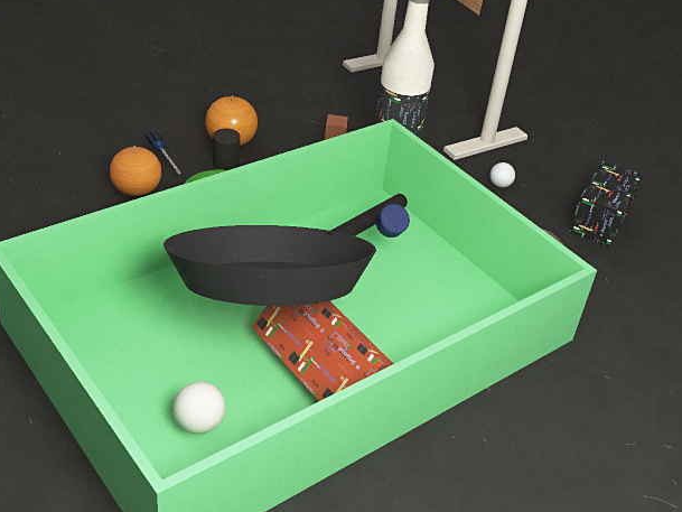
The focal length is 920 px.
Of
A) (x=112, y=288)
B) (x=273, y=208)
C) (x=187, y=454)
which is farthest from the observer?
(x=273, y=208)

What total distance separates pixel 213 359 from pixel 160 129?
524 mm

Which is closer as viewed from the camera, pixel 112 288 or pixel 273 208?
pixel 112 288

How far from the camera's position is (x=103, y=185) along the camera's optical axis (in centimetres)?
136.5

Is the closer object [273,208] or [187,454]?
[187,454]

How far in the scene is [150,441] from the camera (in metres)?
1.010

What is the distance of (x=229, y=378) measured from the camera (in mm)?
1092

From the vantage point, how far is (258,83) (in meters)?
1.645

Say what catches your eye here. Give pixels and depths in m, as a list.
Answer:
- pan (276, 254): 1.153 m
- block (335, 126): 1.496 m
- ball (198, 407): 0.989 m
- box (605, 203): 1.339 m

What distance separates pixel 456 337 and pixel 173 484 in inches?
13.79

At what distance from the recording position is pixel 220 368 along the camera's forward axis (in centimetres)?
110.3

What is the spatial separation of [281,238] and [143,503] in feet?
1.317

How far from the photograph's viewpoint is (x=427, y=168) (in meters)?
1.318

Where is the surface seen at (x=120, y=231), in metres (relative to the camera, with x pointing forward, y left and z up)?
(1.149, 0.273, 0.031)

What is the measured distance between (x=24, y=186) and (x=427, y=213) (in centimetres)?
58.6

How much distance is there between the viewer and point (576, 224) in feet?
4.514

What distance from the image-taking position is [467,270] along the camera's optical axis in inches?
50.80

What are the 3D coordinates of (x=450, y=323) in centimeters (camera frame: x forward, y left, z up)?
(120.3, -14.4, -8.8)
